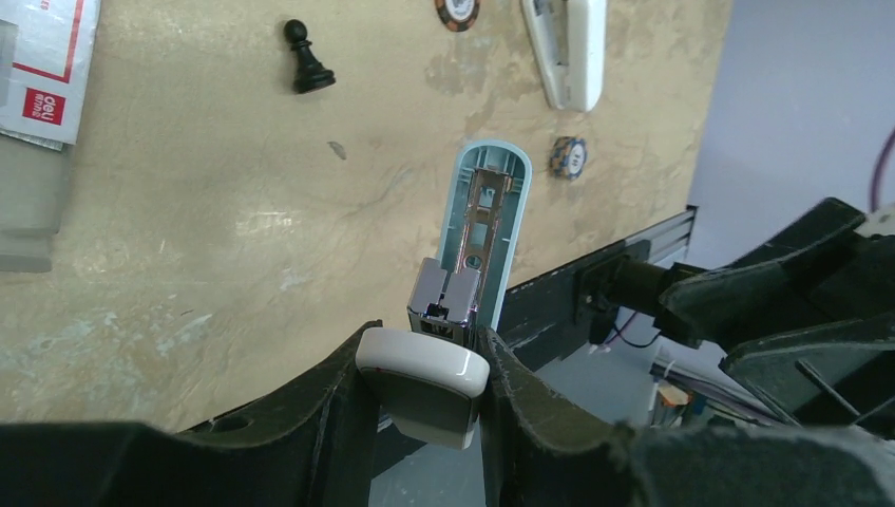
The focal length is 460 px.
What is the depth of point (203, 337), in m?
0.23
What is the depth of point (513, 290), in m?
0.43
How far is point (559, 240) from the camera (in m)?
0.48
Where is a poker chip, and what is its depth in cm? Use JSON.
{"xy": [570, 147], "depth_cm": 41.1}
